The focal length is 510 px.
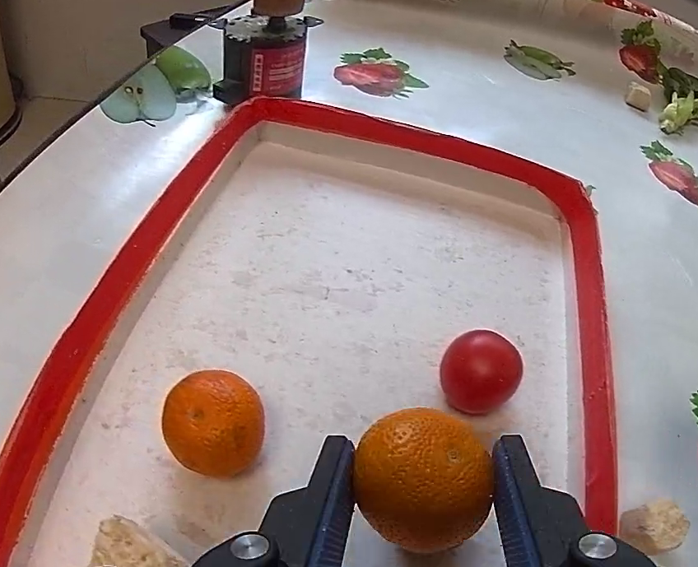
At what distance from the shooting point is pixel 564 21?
0.510m

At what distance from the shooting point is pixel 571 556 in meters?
0.066

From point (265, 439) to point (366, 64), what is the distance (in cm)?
32.9

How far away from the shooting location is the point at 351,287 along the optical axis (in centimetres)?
23.4

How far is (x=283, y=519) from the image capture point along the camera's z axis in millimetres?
84

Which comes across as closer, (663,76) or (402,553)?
(402,553)

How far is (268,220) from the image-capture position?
0.848 ft

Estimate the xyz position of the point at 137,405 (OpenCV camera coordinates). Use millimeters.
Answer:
(-85, 46, 185)

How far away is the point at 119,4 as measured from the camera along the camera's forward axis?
136.2 centimetres

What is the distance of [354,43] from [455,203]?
23.4 cm

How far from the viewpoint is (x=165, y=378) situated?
0.194m

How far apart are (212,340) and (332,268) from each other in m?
0.067

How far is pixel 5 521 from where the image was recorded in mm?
130

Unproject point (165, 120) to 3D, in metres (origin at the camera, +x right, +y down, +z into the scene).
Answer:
(-0.123, -0.108, 0.310)

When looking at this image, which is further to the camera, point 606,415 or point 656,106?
point 656,106

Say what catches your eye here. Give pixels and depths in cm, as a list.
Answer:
- red-rimmed tray [592,241]: 24.0 cm

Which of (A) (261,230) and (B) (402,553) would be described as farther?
(A) (261,230)

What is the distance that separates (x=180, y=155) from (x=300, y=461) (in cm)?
20.0
